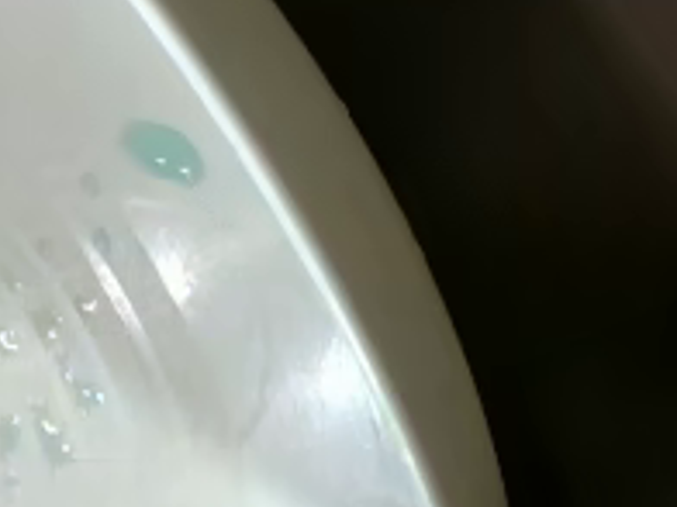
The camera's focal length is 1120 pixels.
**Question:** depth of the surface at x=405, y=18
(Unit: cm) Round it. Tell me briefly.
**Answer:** Depth: 8 cm.

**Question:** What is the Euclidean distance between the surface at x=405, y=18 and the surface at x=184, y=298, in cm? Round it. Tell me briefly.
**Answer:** approx 4 cm

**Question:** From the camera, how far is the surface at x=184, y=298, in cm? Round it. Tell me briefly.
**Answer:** 10 cm from the camera.

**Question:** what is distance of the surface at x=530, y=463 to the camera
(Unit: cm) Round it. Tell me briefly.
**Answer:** Somewhere near 9 cm.

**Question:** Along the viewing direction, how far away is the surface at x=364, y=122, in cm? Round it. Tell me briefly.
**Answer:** Looks like 9 cm.

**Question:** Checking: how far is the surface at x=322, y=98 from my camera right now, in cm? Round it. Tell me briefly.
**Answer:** That's 8 cm.

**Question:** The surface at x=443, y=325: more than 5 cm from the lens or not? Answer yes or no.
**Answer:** Yes.

